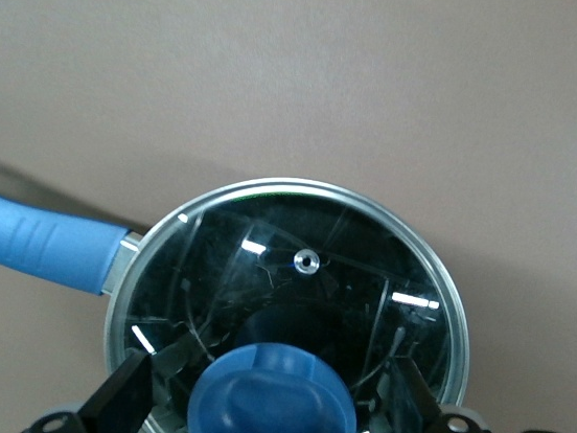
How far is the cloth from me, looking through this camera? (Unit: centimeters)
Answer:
Cloth not found
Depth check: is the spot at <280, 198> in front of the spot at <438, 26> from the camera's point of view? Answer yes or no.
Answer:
Yes
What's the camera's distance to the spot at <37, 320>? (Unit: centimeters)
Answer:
Around 30cm
